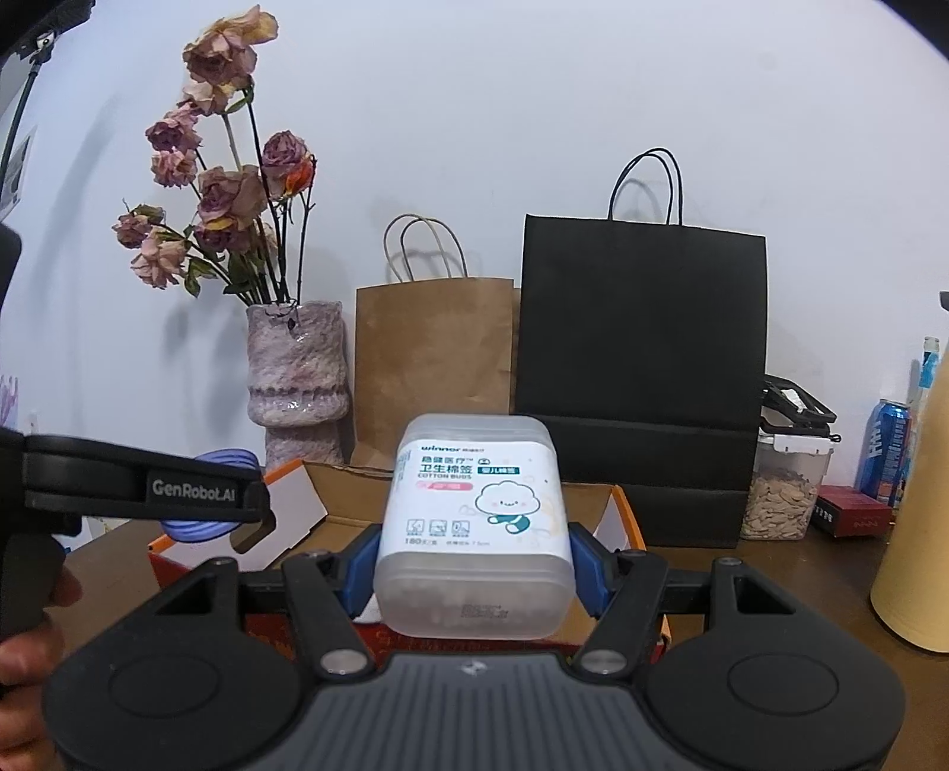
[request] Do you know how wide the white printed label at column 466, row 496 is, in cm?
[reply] Probably around 5 centimeters.
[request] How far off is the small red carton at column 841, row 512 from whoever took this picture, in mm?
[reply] Depth: 381 millimeters.
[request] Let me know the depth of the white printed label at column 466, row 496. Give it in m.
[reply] Roughly 0.13 meters.
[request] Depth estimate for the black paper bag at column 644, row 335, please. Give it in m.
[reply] Close to 0.40 meters.
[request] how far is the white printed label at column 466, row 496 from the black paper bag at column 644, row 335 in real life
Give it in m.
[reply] The distance is about 0.33 meters.
